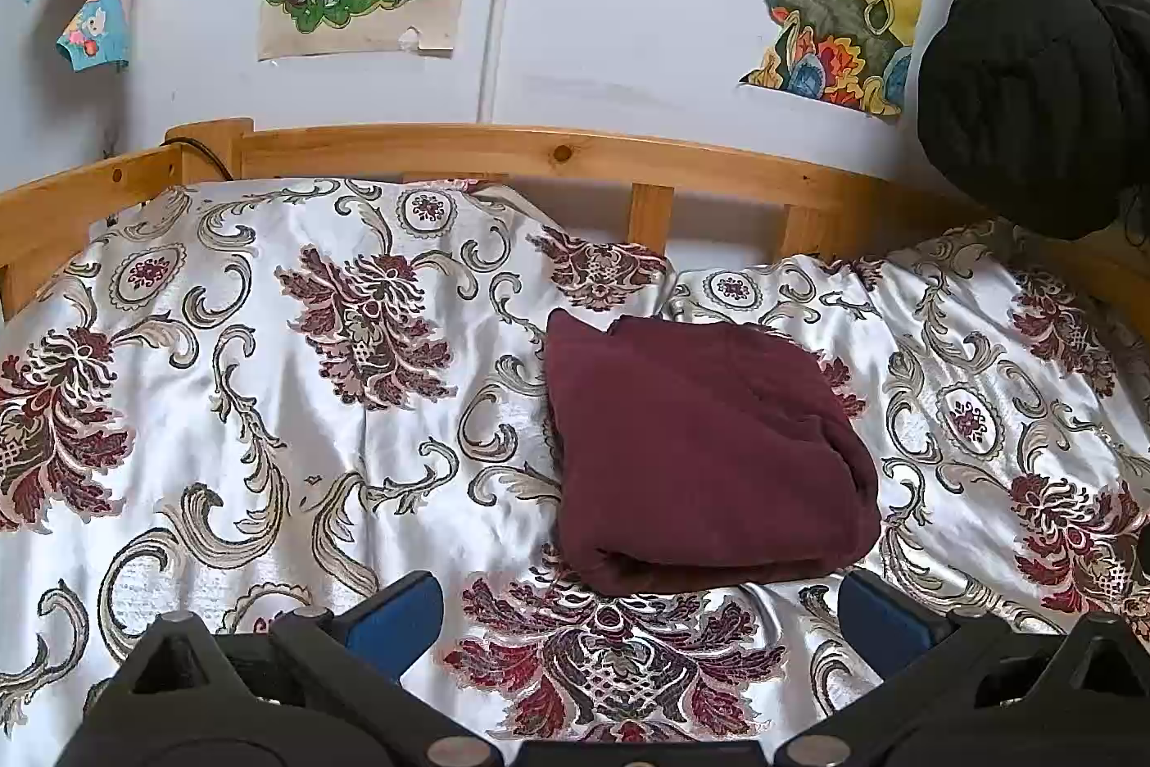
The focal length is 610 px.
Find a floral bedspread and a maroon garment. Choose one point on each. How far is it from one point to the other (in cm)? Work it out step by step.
Floral bedspread: pixel (264, 437), depth ~ 32.9 cm
Maroon garment: pixel (699, 454), depth ~ 39.2 cm
Difference in the image plane ~ 27.2 cm
Depth difference = 39.2 - 32.9 = 6.3 cm
Straight-line distance = sqrt(difference in the image plane**2 + depth difference**2) = sqrt(27.2**2 + 6.3**2) = 27.9 cm
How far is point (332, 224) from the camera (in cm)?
47.7
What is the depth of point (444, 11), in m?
0.58
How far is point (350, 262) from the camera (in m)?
0.47
